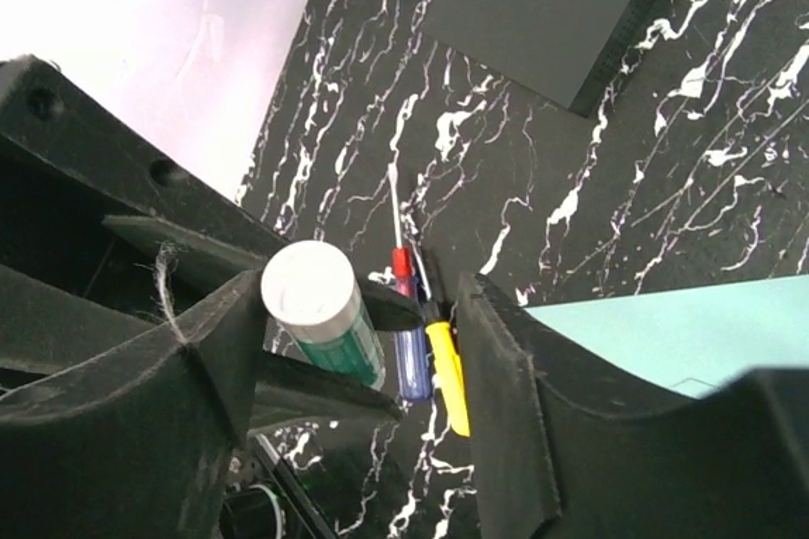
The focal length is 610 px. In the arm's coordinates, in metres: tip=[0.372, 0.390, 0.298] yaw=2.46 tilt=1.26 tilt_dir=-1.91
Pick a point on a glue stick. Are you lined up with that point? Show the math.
Glue stick: pixel (308, 277)
Going straight down, the gripper lands at: (358, 285)
Gap right in the picture ≈ 0.005 m (measured in the arm's xy plane; from this camera angle, the point appears left of the landing spot)
Gap up in the picture ≈ -0.001 m
Picture right, in the arm's axes = (cos(yaw), sin(yaw)) = (cos(2.46), sin(2.46)) = (-0.777, 0.630)
Picture up, in the arm's axes = (-sin(yaw), cos(yaw)) = (-0.630, -0.777)
Move = gap right × picture right + gap up × picture up = 0.005 × (-0.777, 0.630) + (-0.001) × (-0.630, -0.777) = (-0.003, 0.004) m
Target = tip + move = (0.372, 0.390) + (-0.003, 0.004) = (0.369, 0.394) m
Distance to move = √((-0.003)² + 0.004²) = 0.005 m
Lined up (within 0.02 m)? 0.005 < 0.02, so yes
